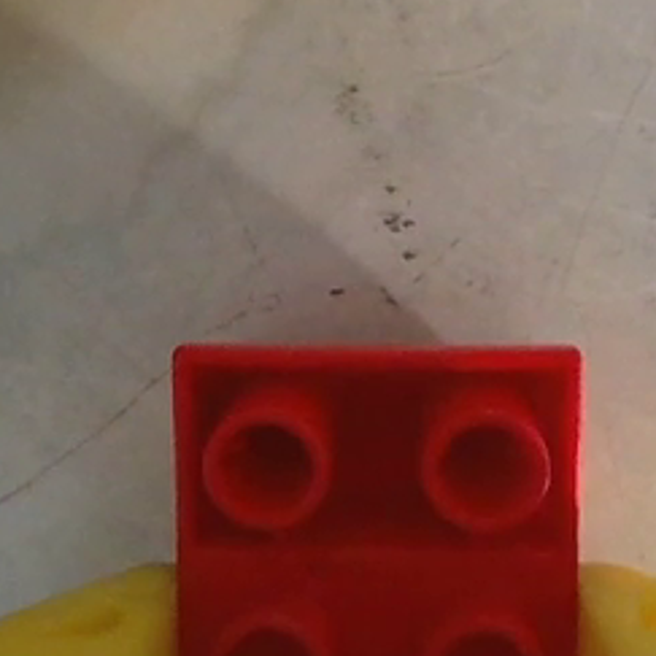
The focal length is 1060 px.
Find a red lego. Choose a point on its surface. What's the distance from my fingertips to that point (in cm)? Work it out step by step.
Where the fingertips would meet: pixel (379, 625), depth: about 9.3 cm
Red lego: pixel (376, 498), depth: about 8.2 cm
Forward = object depth - fingertip depth = 8.2 - 9.3 = -1.1 cm
Right of the fingertips: about 0.0 cm
Down from the fingertips: about -1.4 cm
Distance = sqrt(forward^2 + right^2 + down^2) = sqrt((-1.1)^2 + 0.0^2 + (-1.4)^2) = 1.8 cm
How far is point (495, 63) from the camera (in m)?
0.097
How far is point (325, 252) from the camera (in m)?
0.100
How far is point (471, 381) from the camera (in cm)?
8.1
